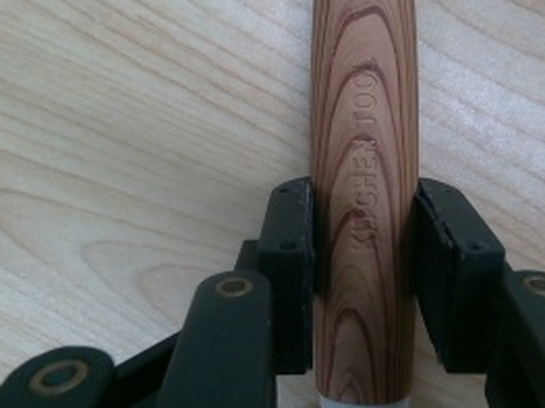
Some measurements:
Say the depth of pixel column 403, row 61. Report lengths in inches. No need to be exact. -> Roughly 3 inches.
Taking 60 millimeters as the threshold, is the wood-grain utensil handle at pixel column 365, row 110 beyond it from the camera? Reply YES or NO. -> YES.
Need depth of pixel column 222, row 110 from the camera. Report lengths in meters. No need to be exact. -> Roughly 0.11 meters.
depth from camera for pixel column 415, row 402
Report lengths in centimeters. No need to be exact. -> Roughly 11 centimeters.
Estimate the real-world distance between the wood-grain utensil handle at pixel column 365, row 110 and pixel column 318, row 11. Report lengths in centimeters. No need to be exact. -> Roughly 2 centimeters.
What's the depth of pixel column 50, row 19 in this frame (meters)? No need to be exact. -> Roughly 0.11 meters.
